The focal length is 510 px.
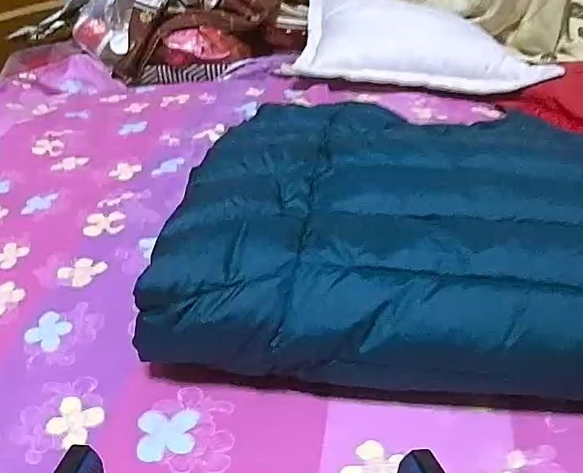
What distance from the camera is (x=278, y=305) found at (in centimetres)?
26.4

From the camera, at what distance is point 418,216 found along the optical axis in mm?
305

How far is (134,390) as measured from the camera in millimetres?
292

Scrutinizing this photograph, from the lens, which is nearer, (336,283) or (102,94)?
(336,283)

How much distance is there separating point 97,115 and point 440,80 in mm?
515

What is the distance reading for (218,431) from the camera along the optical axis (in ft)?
0.881

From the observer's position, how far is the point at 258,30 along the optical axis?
0.935 metres

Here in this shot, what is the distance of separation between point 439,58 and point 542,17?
18.37 inches

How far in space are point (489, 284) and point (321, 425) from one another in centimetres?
12.4

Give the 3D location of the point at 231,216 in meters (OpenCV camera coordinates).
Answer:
(-0.036, -0.012, 0.305)

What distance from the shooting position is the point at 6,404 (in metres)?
0.279

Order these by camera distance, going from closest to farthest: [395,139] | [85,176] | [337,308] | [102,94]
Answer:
[337,308] → [395,139] → [85,176] → [102,94]

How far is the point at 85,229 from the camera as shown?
448 millimetres

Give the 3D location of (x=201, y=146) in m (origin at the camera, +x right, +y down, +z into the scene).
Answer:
(-0.101, -0.105, 0.571)

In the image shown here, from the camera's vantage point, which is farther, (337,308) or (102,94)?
(102,94)

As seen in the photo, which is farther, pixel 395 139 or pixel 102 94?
pixel 102 94

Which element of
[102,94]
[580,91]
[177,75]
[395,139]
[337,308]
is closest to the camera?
[337,308]

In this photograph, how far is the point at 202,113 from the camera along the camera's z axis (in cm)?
67.6

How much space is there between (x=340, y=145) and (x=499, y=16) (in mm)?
848

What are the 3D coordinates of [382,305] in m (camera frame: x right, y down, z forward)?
(0.048, 0.035, 0.261)

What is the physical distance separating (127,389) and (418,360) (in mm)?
176

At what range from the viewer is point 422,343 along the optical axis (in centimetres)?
25.7

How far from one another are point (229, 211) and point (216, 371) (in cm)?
10.0
